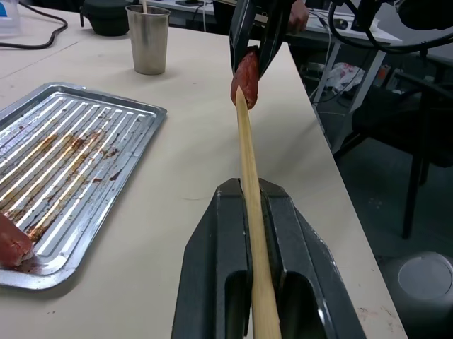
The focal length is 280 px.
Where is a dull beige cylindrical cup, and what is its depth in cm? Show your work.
Pixel: (148, 28)
Opposite edges: (131, 39), (166, 39)
Size in pixels = 166 − 131 = 35 px
Actual size ≈ 5.1 cm
Depth = focal length × actual size ÷ size in pixels = 280 × 5.1 ÷ 35 = 40.8 cm
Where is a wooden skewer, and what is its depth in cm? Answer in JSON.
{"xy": [266, 323], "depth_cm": 5.8}
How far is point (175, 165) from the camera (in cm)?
25.3
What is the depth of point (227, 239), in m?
0.065
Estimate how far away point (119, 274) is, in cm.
16.3
